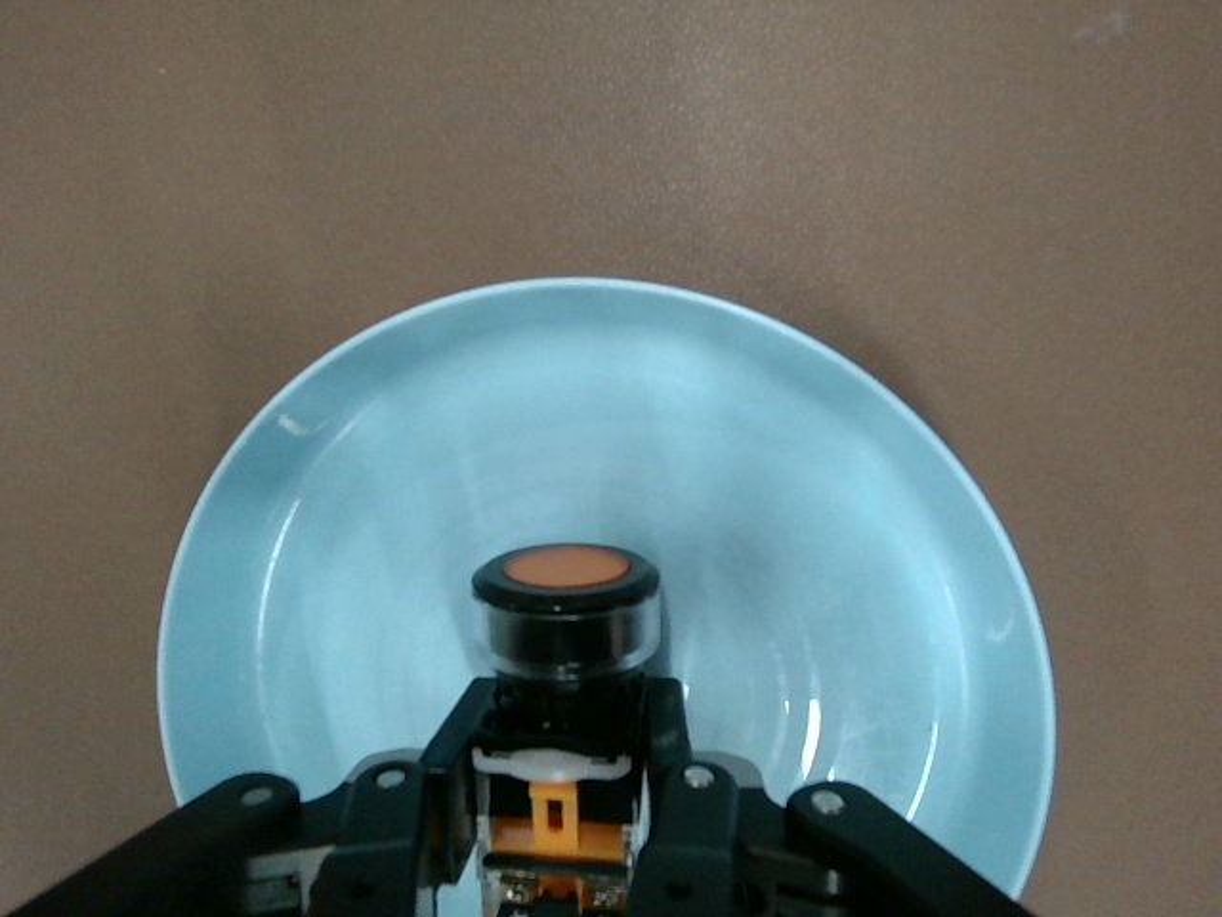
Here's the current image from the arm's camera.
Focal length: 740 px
Can the hand, opened 0.76in, get around the orange switch? Answer yes or no.
no

